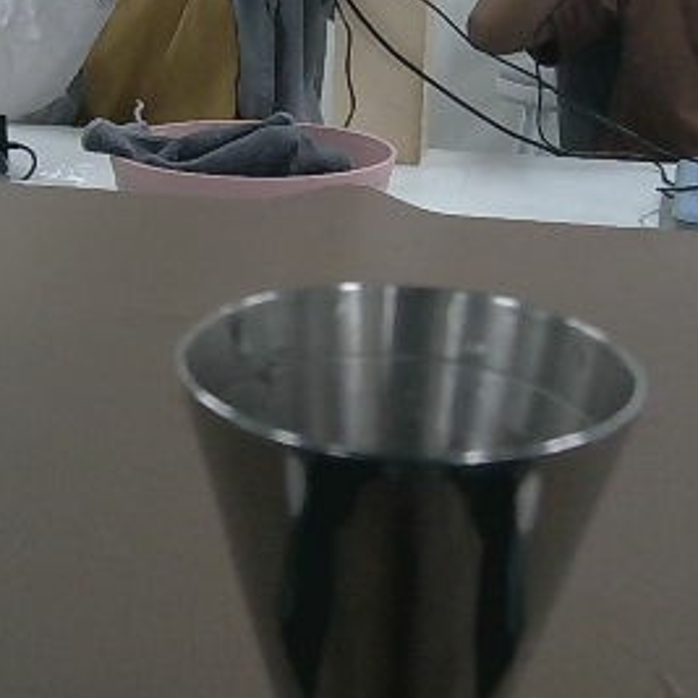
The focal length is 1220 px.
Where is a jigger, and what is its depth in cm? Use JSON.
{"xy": [414, 492], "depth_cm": 10.3}
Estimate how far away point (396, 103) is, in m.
1.233
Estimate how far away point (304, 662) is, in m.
0.120
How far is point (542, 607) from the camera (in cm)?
12.0
